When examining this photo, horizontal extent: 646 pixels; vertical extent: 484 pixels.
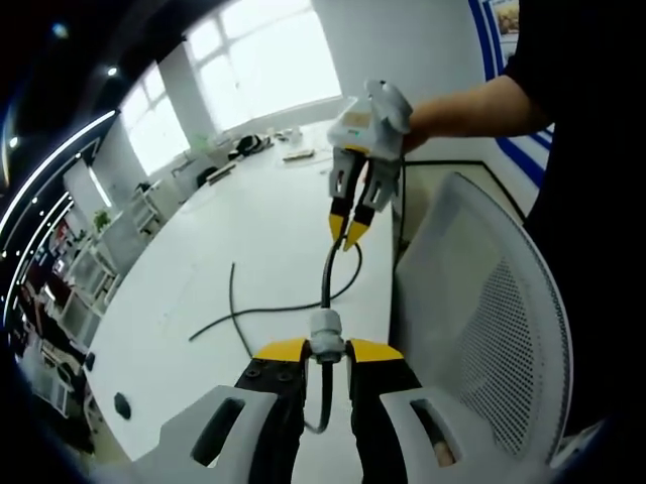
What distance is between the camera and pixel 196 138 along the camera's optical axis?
220.6 centimetres

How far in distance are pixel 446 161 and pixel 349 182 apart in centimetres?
240.7

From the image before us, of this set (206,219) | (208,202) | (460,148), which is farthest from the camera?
(460,148)

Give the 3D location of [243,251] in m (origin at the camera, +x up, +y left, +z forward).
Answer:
(-0.024, 0.239, 0.585)

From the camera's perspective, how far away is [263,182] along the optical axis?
0.928 meters

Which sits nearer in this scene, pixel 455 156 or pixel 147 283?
pixel 147 283

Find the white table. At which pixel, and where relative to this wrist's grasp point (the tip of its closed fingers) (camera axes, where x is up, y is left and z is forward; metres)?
(273, 212), offset (0.164, 0.185, 0.585)

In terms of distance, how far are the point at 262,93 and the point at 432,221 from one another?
7.844 ft

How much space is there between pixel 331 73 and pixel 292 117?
652mm

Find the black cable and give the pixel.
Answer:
(325, 273)

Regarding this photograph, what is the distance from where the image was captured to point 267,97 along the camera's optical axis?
187.7 cm

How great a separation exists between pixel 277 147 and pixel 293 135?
0.141 metres

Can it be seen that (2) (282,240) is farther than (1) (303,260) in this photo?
Yes

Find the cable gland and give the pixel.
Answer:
(327, 332)

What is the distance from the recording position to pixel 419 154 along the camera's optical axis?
82.24 inches

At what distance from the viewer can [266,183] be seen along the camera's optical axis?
0.911 m

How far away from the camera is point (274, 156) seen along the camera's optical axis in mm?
1199

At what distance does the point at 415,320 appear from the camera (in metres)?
0.303

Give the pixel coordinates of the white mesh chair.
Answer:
[485, 301]

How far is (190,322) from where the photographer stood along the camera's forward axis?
17.15 inches

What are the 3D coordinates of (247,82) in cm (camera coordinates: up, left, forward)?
(177.8, 87.1, 174.3)
